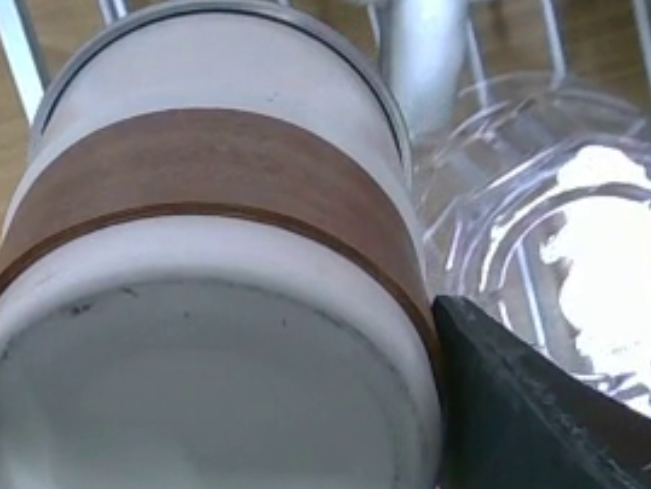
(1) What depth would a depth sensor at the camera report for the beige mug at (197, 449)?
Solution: Roughly 12 cm from the viewpoint.
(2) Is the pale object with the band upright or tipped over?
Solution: Tipped over, base facing the camera
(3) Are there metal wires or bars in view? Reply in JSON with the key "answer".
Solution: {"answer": "yes"}
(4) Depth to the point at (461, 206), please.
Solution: Estimated at 21 cm.
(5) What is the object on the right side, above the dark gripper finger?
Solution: It is a clear, transparent container that looks like a plastic or glass cup or bowl.
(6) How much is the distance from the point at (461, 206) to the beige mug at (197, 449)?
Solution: It comes to 11 cm.
